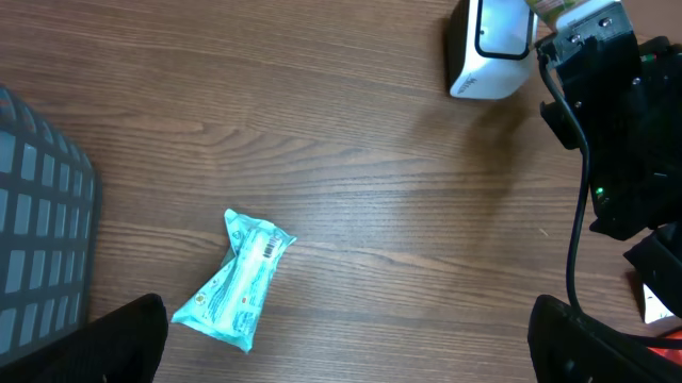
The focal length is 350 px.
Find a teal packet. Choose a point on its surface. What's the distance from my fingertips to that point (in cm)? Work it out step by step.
Where the fingertips would meet: pixel (339, 315), depth ≈ 9.5 cm
Teal packet: pixel (221, 312), depth ≈ 33.4 cm
Forward = object depth - fingertip depth = 33.4 - 9.5 = 23.9 cm
Right of the fingertips ≈ -11.7 cm
Down from the fingertips ≈ 8.2 cm
Straight-line distance = √(forward² + right² + down²) = √(23.9² + (-11.7)² + 8.2²) = 27.8 cm
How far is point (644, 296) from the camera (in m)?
0.449
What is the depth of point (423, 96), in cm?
45.3
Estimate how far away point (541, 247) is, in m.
0.443
